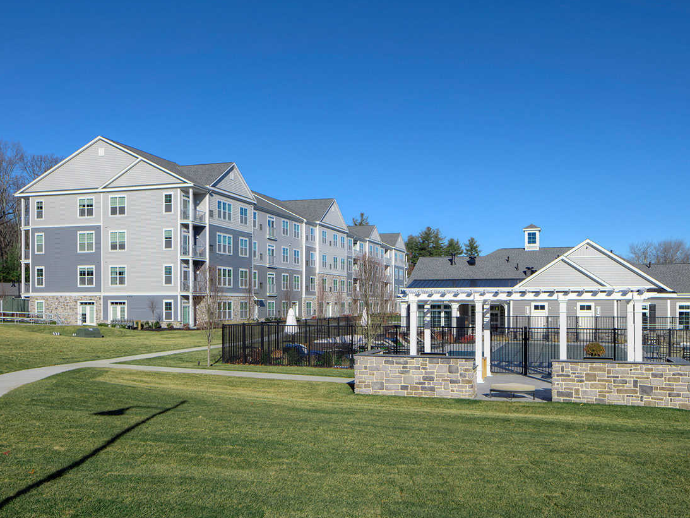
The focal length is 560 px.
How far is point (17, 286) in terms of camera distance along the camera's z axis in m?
59.2

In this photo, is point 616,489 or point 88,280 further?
point 88,280

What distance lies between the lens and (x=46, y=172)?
1821 inches

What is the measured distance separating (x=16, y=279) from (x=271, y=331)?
5108cm

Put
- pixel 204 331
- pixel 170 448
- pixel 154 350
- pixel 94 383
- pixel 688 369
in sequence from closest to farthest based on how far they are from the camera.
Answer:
pixel 170 448 < pixel 688 369 < pixel 94 383 < pixel 154 350 < pixel 204 331

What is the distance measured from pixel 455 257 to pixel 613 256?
16.3m

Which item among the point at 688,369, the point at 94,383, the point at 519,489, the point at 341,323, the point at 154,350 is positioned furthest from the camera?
the point at 341,323

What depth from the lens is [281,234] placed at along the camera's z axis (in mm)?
56054

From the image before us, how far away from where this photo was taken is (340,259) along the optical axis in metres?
69.3

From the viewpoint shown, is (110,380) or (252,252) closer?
(110,380)

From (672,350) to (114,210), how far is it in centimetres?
3842

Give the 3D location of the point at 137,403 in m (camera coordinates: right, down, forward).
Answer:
(-4.10, 2.86, 11.41)

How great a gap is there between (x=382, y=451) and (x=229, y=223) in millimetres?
40853

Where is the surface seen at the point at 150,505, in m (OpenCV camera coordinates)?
(-1.94, 2.48, 5.79)

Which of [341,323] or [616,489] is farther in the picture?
[341,323]

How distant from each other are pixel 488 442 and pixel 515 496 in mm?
2548

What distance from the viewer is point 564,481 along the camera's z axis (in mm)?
6709

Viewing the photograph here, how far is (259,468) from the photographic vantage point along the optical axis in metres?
7.11

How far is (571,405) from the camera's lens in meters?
12.4

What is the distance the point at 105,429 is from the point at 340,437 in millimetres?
3573

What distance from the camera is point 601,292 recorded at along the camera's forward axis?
14.6 m

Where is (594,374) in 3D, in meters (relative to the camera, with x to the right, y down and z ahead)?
(5.77, 2.67, 12.70)

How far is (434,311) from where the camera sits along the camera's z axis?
4036 centimetres
